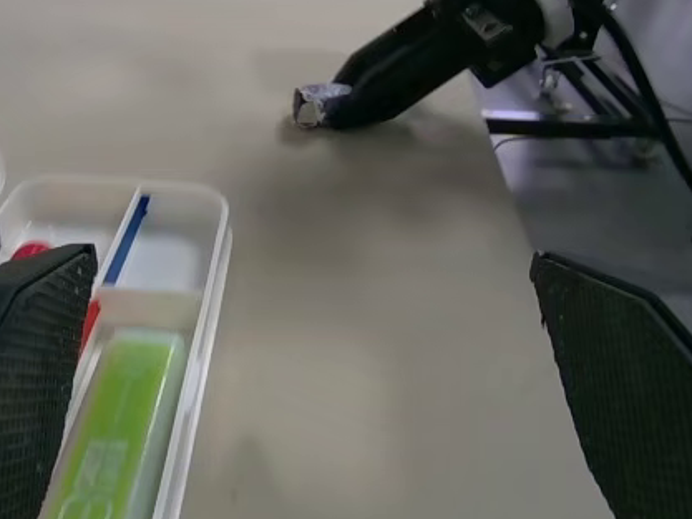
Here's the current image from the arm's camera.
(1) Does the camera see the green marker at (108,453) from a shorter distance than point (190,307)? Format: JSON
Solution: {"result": true}
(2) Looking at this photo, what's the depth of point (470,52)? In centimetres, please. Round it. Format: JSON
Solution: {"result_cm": 28}
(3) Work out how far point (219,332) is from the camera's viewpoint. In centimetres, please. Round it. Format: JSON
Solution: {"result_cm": 21}
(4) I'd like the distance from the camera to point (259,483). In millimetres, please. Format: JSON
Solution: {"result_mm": 173}
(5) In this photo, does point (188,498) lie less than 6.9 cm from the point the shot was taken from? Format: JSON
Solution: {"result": false}
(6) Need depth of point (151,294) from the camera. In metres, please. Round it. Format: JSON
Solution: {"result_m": 0.19}
